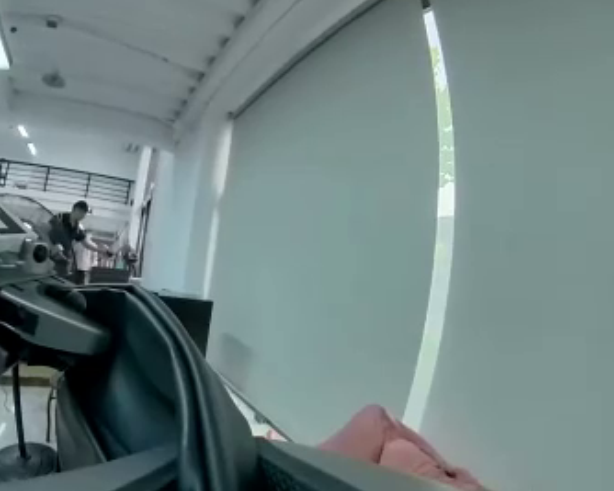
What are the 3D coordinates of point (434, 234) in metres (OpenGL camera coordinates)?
(0.393, 0.042, -0.871)

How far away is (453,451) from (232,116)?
258.2 centimetres

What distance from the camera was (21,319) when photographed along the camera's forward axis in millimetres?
135

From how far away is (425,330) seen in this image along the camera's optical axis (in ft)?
2.674

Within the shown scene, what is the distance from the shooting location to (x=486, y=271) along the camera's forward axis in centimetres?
73.3

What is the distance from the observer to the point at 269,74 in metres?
1.808

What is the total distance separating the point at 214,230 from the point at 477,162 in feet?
6.030

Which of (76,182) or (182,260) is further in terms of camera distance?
(76,182)

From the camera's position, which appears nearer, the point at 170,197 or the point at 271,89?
the point at 271,89

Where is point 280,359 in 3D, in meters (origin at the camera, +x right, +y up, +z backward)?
(-0.113, -0.544, -1.262)

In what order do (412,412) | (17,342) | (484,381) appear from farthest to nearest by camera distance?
(412,412)
(484,381)
(17,342)

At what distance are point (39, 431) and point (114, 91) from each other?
3.061 m

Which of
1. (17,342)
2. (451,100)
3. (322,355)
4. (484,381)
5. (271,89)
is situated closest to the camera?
(17,342)

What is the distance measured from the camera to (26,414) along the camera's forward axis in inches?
40.95

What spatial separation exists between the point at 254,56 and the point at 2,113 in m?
2.696

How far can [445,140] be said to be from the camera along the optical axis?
0.901 meters

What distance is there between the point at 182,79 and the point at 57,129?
1553 millimetres

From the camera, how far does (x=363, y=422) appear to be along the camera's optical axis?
691 millimetres

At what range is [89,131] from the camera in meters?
2.430

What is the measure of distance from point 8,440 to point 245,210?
2.147m

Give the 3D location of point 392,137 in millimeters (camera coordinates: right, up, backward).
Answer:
(325, 406, -1063)

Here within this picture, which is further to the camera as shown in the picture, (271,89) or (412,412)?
(271,89)

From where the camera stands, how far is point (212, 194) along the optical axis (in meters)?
2.189
